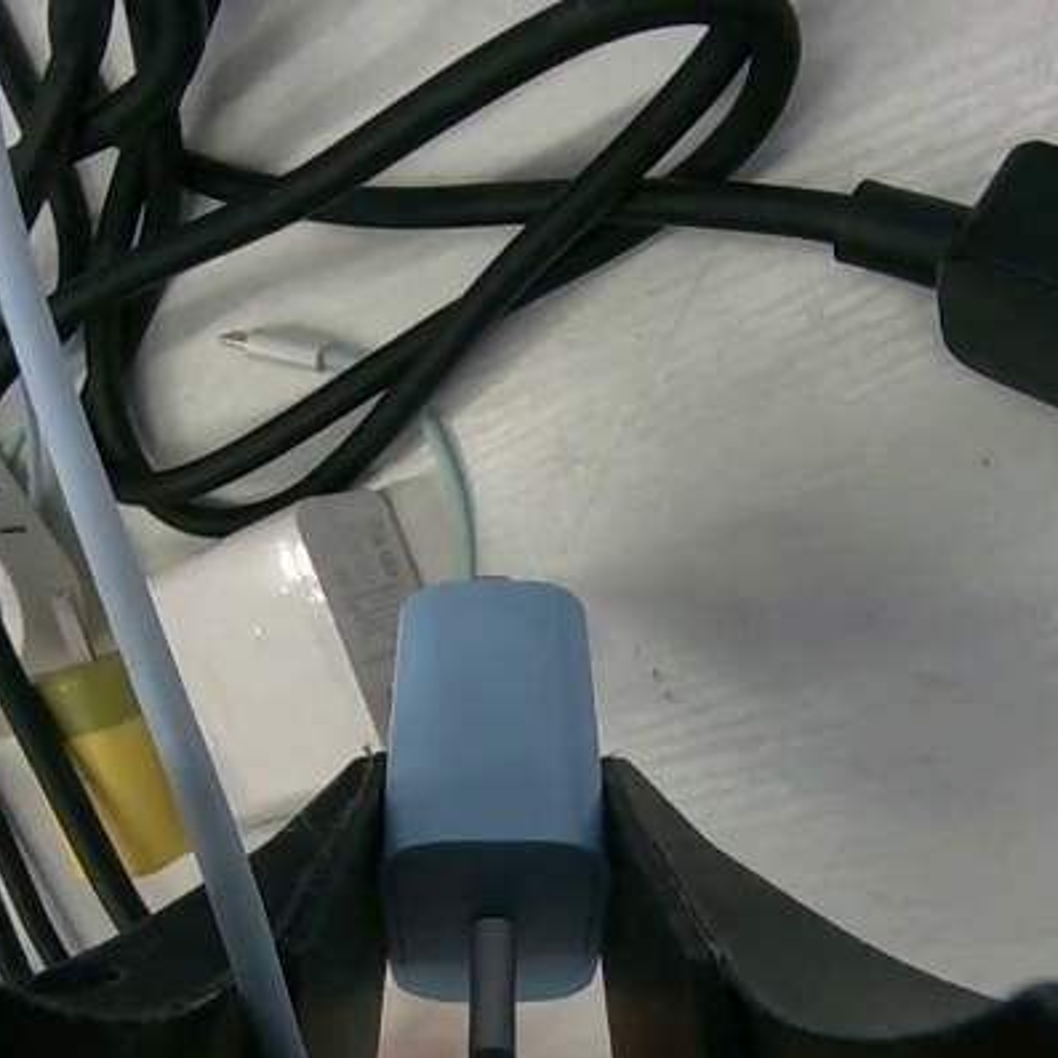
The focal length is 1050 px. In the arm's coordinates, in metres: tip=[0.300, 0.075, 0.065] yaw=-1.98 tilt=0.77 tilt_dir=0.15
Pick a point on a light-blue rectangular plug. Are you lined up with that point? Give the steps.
Light-blue rectangular plug: at (491, 734)
Going straight down, the gripper lands at: (630, 687)
Offset right in the picture ≈ 0.006 m (measured parallel to the ground, though from here the point appears left of the landing spot)
Offset up in the picture ≈ 0.011 m (measured parallel to the ground, though from here the point appears below the landing spot)
Picture right, in the arm's axes = (cos(yaw), sin(yaw)) = (cos(-1.98), sin(-1.98)) = (-0.398, -0.917)
Picture up, in the arm's axes = (-sin(yaw), cos(yaw)) = (0.917, -0.398)
Move = offset right × picture right + offset up × picture up = 0.006 × (-0.398, -0.917) + 0.011 × (0.917, -0.398) = (0.008, -0.010) m
Target = tip + move = (0.300, 0.075) + (0.008, -0.010) = (0.308, 0.065) m
Distance to move = √(0.008² + (-0.010)²) = 0.013 m
Lined up (within 0.02 m)? 0.013 < 0.02, so yes
